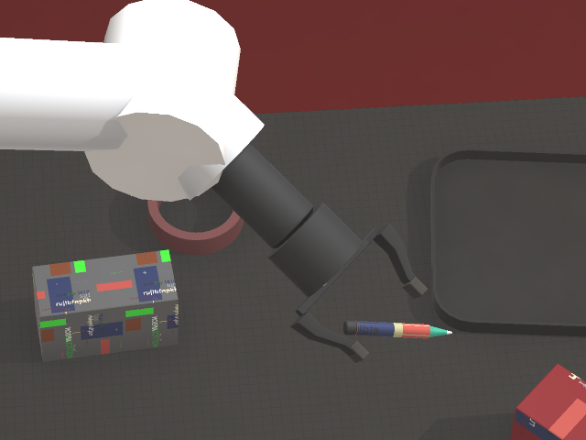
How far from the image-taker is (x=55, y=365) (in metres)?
2.50

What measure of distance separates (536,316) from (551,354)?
0.142 ft

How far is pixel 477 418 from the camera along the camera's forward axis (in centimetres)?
247.7

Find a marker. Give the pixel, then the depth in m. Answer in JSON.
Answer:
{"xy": [392, 329], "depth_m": 2.097}

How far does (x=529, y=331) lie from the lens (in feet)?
8.31

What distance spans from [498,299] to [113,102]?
0.66 metres

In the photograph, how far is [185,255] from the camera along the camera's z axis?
2.58m

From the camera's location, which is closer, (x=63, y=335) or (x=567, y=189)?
(x=63, y=335)

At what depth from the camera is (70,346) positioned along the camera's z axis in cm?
248.6

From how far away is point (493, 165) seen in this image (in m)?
2.66

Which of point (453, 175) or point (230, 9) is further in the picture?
point (230, 9)

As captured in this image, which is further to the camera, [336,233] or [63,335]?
[63,335]

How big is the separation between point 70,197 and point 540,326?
18.96 inches

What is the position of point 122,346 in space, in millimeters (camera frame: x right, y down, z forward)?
(-161, 120, 2502)

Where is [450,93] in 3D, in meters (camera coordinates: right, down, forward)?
(0.211, -0.170, 3.557)

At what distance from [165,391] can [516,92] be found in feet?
3.95

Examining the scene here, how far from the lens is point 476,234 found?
2605 millimetres

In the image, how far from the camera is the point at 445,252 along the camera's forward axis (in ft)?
8.50
